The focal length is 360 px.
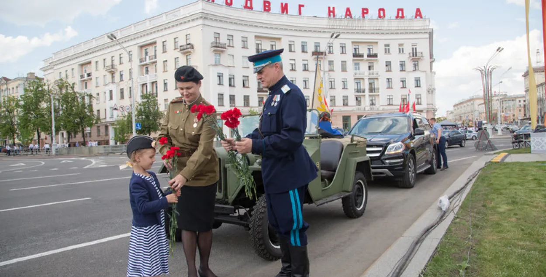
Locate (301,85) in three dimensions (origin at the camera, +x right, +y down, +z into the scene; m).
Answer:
(4.46, -8.31, 56.25)

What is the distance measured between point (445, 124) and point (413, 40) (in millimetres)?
21487

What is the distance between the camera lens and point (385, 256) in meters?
3.98

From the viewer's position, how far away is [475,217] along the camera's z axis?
17.0ft

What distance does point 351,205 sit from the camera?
5934 mm

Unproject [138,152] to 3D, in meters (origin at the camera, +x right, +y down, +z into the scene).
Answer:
(-1.14, 0.12, 3.05)

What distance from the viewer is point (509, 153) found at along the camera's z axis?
50.6 feet

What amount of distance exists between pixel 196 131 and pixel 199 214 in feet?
2.59

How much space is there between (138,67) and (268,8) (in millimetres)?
21715

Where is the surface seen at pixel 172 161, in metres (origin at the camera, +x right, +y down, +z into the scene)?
(-0.93, 0.21, 3.32)

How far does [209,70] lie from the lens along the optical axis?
48844 mm

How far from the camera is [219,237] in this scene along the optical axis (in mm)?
5234

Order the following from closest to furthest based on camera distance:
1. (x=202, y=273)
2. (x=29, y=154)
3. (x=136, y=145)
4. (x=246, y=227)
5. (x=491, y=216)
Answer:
(x=136, y=145)
(x=202, y=273)
(x=246, y=227)
(x=491, y=216)
(x=29, y=154)

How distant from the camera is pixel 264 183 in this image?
3.19 metres

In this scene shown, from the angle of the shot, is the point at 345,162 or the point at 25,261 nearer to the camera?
the point at 25,261

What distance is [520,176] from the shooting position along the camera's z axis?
8406 millimetres

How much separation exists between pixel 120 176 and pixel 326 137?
9744 millimetres

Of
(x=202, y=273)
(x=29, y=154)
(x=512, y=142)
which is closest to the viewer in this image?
(x=202, y=273)

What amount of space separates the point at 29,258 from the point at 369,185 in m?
7.75

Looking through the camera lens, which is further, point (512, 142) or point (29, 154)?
point (29, 154)

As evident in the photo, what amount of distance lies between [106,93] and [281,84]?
63551mm

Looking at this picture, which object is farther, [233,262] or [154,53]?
[154,53]

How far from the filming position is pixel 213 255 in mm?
4434
